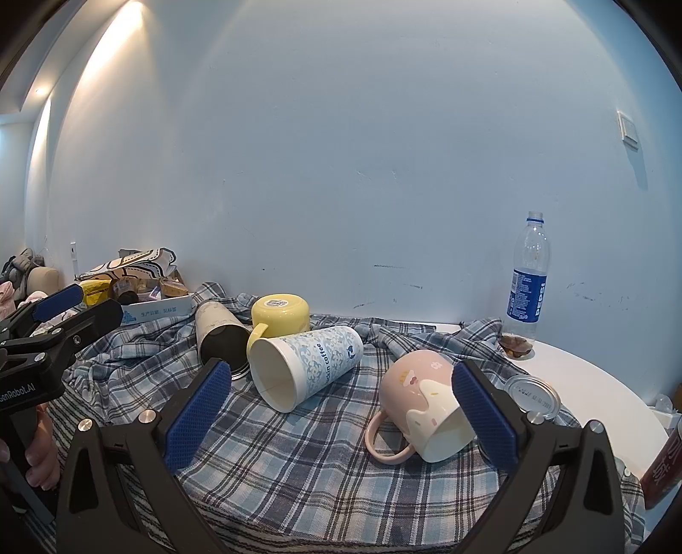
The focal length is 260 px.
Query: Judging by the image, how wide do you think the blue-patterned paper cup at (292, 368) is in centimetres?
Result: Approximately 7.1 centimeters.
Query: Along the viewing direction, how far away is the blue-patterned paper cup at (292, 368) in centimetres?
Result: Approximately 24.5 centimeters.
Query: What's the straight distance from the pink mug at (417, 399) over to the yellow cup at (275, 314) in centimetres?
Result: Approximately 21.2 centimeters.
Query: For my depth test, please say which of the yellow cup at (275, 314) and the plaid cloth is the farther object.
Result: The yellow cup.
